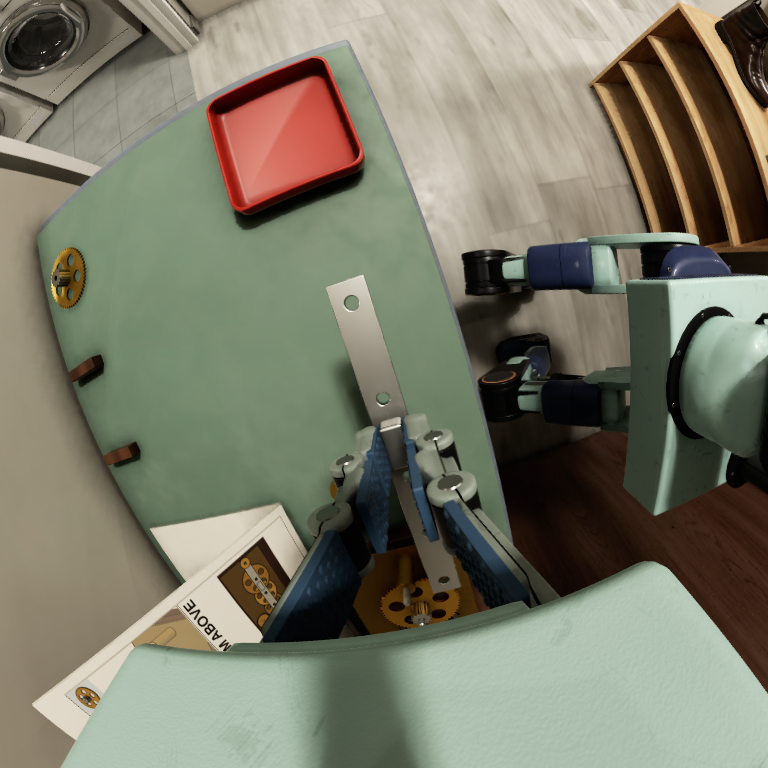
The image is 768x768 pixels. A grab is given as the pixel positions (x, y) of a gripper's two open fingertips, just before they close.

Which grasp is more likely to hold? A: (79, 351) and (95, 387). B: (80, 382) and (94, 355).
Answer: A

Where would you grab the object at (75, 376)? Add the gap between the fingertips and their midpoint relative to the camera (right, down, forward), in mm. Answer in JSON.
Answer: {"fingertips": [[83, 353], [94, 382]], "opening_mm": 35, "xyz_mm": [-316, -17, 285]}

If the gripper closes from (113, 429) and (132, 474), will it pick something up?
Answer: Yes

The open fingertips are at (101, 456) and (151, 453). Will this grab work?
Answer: No

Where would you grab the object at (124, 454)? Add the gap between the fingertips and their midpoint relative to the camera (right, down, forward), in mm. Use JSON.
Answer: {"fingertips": [[117, 437], [130, 466]], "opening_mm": 35, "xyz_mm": [-284, 74, 308]}

